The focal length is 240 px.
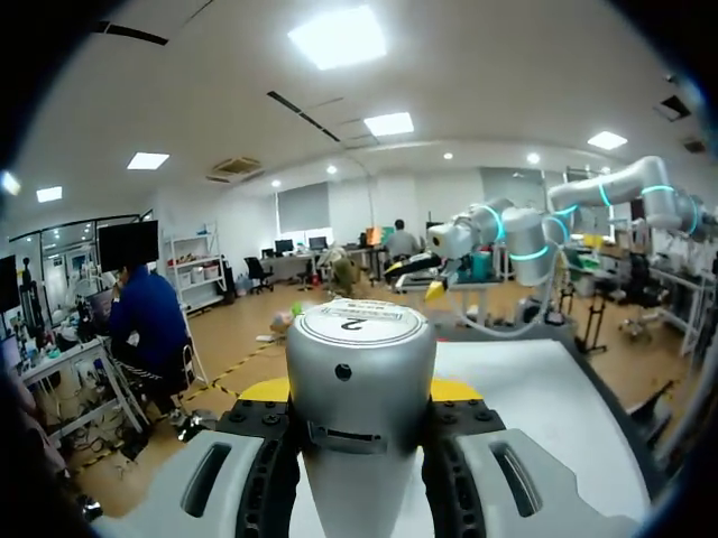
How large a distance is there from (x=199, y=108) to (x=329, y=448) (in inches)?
110.68

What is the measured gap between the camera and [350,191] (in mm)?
5034

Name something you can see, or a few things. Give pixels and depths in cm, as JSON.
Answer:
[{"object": "probe", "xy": [359, 370], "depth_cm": 6.1}]

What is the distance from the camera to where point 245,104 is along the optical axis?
174.1 cm

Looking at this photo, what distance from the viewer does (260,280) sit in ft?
17.066

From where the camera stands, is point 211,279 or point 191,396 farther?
point 211,279

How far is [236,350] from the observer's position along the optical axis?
2295 mm

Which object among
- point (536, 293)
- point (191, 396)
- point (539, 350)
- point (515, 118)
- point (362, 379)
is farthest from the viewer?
point (515, 118)

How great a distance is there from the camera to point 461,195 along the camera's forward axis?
441.0 centimetres

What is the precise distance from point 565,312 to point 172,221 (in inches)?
249.74

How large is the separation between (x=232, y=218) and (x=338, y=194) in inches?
97.39

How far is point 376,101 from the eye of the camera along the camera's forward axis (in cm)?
215.4

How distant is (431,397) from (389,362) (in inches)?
1.31

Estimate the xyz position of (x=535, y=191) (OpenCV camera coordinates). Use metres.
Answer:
(3.709, -1.883, 3.934)

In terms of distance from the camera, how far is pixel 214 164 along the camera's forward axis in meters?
3.062

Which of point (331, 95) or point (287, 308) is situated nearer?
point (331, 95)

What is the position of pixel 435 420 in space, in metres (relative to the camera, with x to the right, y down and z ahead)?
(0.023, 0.047, 0.065)

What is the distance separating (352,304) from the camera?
93 millimetres
